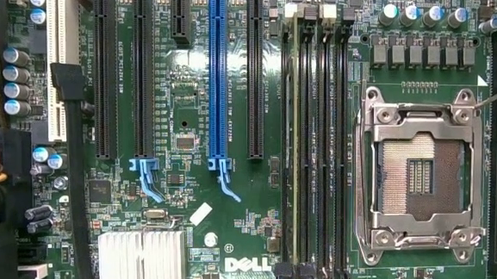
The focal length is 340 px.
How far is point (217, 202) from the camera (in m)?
0.192
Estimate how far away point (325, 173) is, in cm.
19.3
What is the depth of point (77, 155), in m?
0.179
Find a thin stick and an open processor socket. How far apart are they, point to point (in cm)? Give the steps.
Thin stick: at (295, 131), depth ≈ 19.1 cm
Open processor socket: at (421, 174), depth ≈ 19.6 cm
Offset in the image plane ≈ 7.7 cm
Depth offset = 19.6 − 19.1 = 0.5 cm
Total distance = √(offset in the image plane² + depth offset²) = √(7.7² + 0.5²) = 7.7 cm
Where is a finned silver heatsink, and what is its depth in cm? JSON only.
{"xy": [141, 269], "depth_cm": 18.3}
